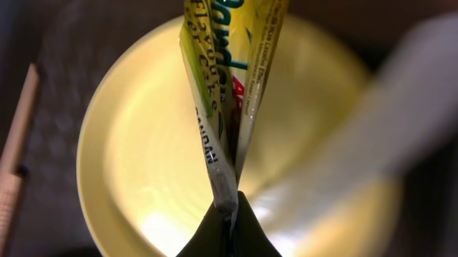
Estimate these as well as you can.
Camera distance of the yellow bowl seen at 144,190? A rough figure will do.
15 cm.

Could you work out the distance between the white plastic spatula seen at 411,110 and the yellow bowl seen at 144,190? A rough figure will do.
18 cm.

